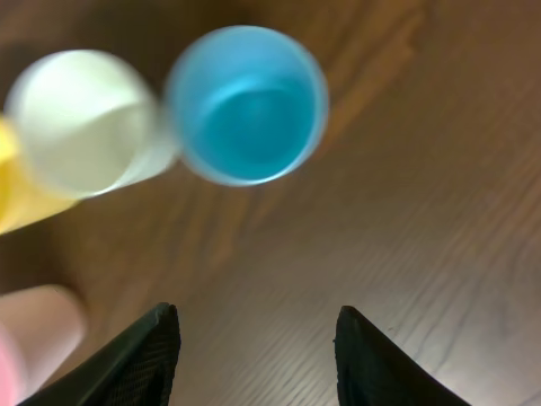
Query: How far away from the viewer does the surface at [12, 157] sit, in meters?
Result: Looking through the camera, the surface at [12, 157] is about 0.206 m away.
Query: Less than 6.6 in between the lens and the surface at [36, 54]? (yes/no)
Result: No.
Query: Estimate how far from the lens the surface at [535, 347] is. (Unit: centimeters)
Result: From the viewpoint of this photo, the surface at [535, 347] is 25.5 cm away.
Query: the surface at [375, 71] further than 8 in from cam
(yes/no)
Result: Yes.
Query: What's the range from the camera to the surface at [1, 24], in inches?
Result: The z-distance from the camera to the surface at [1, 24] is 10.7 in.
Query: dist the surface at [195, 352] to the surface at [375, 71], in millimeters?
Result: The direct distance between the surface at [195, 352] and the surface at [375, 71] works out to 241 mm.
